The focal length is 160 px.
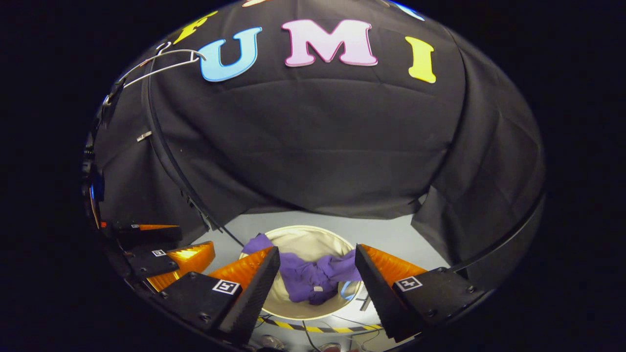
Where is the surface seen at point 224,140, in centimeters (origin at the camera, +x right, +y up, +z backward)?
(-42.8, 21.3, -63.3)

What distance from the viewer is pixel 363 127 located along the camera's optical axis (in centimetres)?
58.4

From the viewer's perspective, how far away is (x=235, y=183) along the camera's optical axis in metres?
0.87

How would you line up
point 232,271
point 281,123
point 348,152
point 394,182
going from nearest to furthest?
point 232,271, point 281,123, point 348,152, point 394,182

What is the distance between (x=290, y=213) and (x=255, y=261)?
1.10 meters

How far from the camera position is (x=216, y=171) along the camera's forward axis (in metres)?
0.77

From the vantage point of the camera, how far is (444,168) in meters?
0.70

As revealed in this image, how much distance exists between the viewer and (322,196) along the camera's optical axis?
3.002 ft

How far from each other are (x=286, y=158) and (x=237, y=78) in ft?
1.53

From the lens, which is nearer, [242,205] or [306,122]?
[306,122]

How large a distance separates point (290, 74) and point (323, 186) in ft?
2.10

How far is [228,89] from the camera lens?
17.71 inches

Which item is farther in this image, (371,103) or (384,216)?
(384,216)

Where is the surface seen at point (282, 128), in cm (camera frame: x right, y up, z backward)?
(-12.9, 23.6, -59.6)

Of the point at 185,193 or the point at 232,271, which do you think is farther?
the point at 185,193

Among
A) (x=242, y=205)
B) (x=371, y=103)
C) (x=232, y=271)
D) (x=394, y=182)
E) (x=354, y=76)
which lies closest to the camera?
(x=232, y=271)

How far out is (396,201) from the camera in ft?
3.15

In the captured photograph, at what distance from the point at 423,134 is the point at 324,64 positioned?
1.827 ft

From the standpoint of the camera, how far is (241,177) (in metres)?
0.83

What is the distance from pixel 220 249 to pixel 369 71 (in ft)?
5.42

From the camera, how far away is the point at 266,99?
0.50m

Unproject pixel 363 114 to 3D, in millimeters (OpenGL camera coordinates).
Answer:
(192, 290, -542)

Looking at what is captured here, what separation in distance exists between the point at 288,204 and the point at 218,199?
499mm
